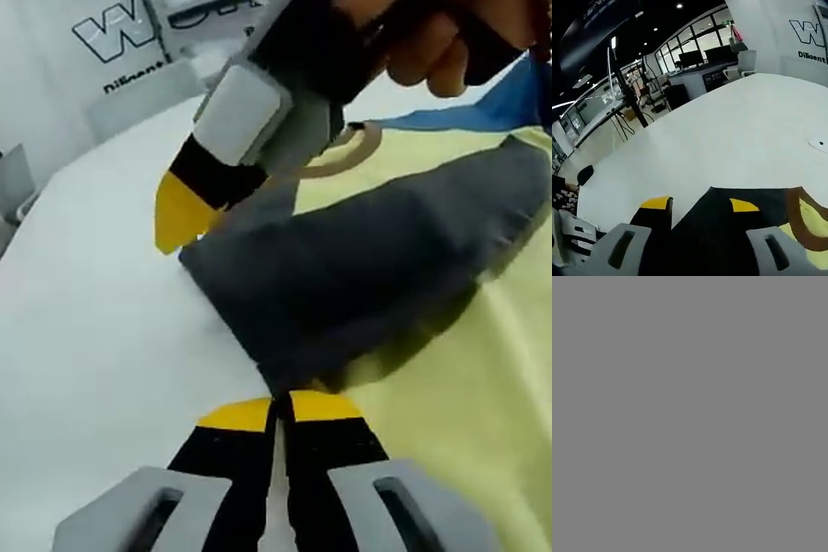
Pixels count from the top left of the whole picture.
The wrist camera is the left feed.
Query: The brown collar @ (348, 149) is how far from the camera? Answer in cm.
Result: around 26.0 cm
Query: If you stretched a string from the spot at pixel (392, 65) straight to the spot at pixel (185, 390), how long would it be? Answer in cm.
Result: around 18.0 cm
Query: From this vantage point, how far off is the white table @ (82, 329)? Answer in cm.
Result: around 19.8 cm
